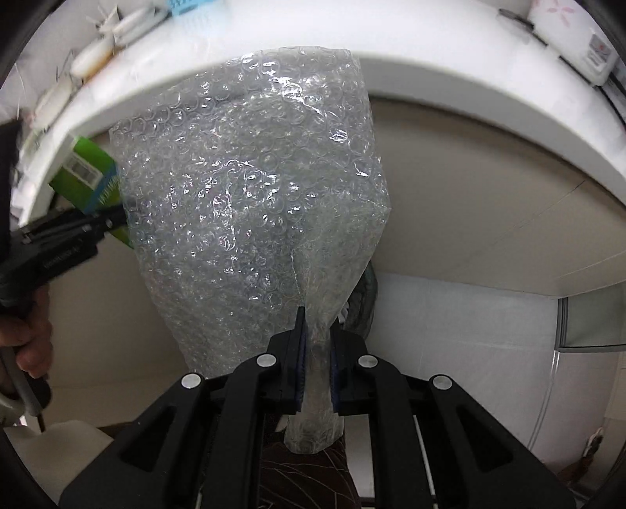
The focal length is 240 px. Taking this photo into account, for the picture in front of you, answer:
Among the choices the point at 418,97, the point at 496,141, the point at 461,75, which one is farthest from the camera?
the point at 496,141

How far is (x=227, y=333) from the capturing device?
139 millimetres

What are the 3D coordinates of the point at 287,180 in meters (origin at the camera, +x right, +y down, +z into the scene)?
(-0.019, -0.046, 0.143)

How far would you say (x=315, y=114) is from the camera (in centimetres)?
13.6

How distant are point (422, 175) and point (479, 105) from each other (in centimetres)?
14.6

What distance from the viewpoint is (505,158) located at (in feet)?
0.703

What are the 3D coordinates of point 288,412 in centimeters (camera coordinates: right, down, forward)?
(-1.0, 5.1, 6.6)

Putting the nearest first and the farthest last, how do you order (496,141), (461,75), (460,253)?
(461,75)
(496,141)
(460,253)

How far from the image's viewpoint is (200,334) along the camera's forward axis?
142 millimetres

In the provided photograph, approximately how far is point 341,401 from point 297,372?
1.9 centimetres

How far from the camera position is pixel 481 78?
12.1 centimetres

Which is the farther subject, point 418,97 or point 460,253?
point 460,253

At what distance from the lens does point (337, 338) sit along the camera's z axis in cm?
9.4

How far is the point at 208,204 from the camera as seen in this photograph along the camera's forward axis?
142mm

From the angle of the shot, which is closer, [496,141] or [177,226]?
[177,226]

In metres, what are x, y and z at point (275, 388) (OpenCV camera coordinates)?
(-0.014, 0.043, 0.069)

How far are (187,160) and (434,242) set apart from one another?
343 millimetres

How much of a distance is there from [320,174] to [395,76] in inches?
4.46

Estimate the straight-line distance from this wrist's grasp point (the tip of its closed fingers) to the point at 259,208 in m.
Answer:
0.076

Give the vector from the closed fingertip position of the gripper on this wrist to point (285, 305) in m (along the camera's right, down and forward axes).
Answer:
(-0.021, -0.007, 0.009)

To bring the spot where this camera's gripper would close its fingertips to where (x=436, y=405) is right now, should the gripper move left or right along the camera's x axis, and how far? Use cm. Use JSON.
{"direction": "right", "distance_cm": 3.4}

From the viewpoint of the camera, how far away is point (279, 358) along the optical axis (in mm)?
83

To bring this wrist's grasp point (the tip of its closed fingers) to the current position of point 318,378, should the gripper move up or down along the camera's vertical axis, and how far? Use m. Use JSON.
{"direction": "down", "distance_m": 0.022}

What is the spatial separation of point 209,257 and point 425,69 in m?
0.211

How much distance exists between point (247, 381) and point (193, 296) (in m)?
0.096

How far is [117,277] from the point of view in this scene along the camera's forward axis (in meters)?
0.384

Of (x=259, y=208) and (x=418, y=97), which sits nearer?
(x=259, y=208)
